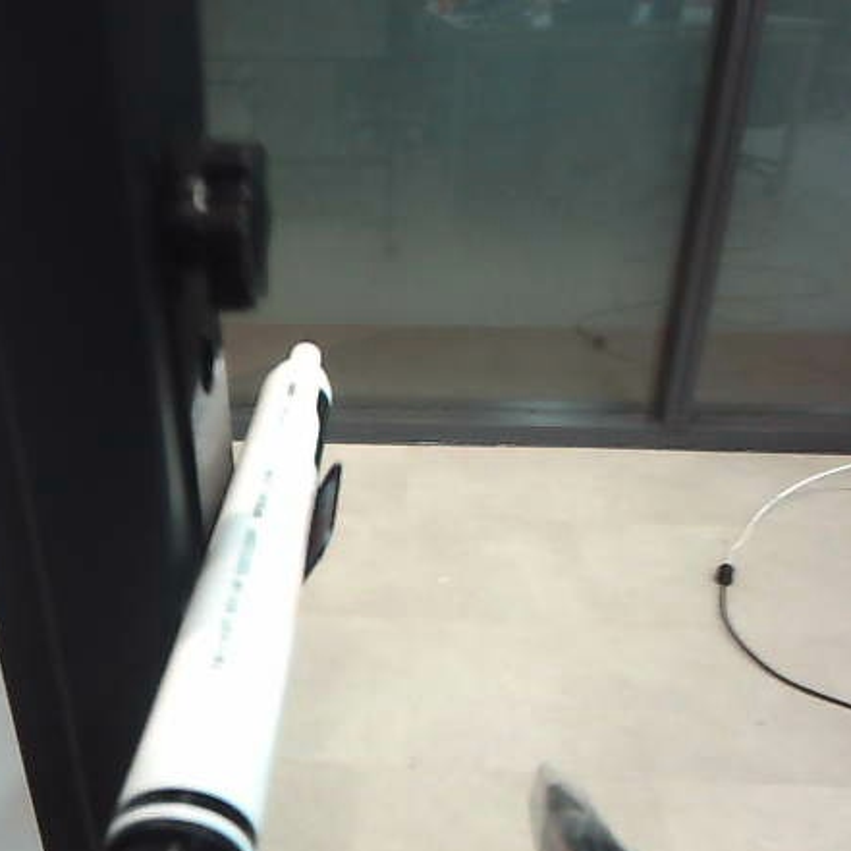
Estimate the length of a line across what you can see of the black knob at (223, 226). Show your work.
Actual size ≈ 2.1 cm
Edges: (223, 143), (223, 309)
Size in pixels = 309 - 143 = 166 px
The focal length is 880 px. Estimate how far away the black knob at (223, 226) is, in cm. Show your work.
Depth = focal length * actual size / size in pixels = 880 * 2.1 / 166 = 11.1 cm
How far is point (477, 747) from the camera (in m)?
1.158
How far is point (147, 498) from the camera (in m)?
0.118
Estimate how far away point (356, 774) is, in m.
1.109
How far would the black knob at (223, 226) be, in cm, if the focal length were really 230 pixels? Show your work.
Depth = focal length * actual size / size in pixels = 230 * 2.1 / 166 = 2.9 cm
